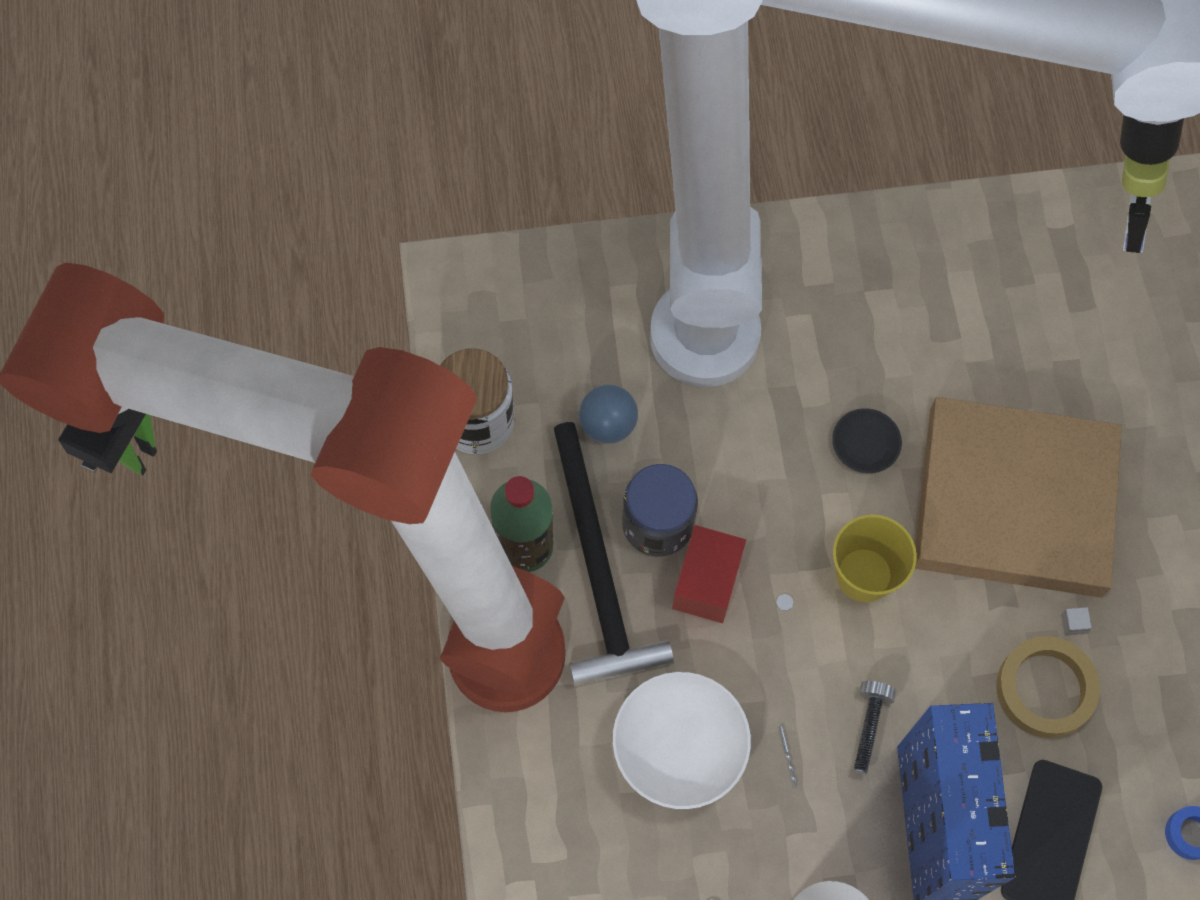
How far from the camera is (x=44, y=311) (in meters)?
1.47

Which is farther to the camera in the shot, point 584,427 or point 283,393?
point 584,427

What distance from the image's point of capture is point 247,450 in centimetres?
295.3

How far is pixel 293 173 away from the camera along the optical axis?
10.284 feet

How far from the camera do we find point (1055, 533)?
1990mm

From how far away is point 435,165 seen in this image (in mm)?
3143

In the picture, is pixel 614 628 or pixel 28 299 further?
pixel 28 299

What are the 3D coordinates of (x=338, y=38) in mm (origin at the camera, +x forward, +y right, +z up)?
(3232, -466, 734)

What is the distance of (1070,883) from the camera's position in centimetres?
188.7

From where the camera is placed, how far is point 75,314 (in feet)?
4.78

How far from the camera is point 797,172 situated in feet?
10.32

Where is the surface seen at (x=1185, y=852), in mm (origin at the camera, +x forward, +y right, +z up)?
(1889, 610, -419)

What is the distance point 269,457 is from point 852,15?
5.598 ft

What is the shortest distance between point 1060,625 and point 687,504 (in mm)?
438

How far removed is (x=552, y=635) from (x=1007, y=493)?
0.53 m

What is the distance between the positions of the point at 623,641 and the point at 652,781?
0.500 ft

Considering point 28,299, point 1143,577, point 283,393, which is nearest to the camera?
point 283,393
